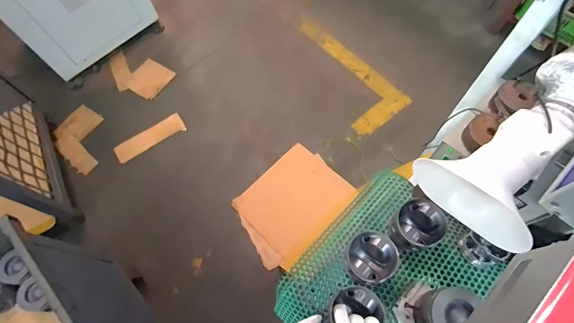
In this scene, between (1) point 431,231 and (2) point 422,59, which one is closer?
(1) point 431,231

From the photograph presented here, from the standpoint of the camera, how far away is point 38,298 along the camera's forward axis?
0.80m

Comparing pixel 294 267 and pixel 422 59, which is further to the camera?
pixel 422 59

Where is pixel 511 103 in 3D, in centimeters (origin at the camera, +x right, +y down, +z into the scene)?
(40.9, -10.6, 57.3)

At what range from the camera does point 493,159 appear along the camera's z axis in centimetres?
46.3

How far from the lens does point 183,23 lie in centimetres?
204.4

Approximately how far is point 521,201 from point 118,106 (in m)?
1.90

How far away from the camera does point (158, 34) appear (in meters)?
1.99

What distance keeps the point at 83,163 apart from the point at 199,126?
636 mm

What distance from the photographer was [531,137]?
453 mm

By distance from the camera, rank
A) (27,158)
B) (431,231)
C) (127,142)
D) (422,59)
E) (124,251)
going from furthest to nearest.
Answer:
(422,59), (127,142), (124,251), (27,158), (431,231)

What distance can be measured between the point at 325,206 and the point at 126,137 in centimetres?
114.7

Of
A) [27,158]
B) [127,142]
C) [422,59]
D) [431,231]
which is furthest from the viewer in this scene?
[422,59]

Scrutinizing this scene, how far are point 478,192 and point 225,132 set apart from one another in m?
1.44

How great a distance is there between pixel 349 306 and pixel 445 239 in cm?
24.6

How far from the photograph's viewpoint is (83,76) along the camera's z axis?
1871mm

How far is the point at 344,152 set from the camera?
5.309 feet

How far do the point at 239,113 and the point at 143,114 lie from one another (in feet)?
1.75

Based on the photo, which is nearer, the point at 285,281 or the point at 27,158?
the point at 285,281

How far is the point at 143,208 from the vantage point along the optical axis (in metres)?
1.65

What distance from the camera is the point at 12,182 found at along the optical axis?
45.08 inches

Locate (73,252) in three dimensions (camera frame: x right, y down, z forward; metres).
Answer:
(-0.650, 0.277, 0.958)

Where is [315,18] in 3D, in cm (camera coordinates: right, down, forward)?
(18.5, -94.1, 207.1)
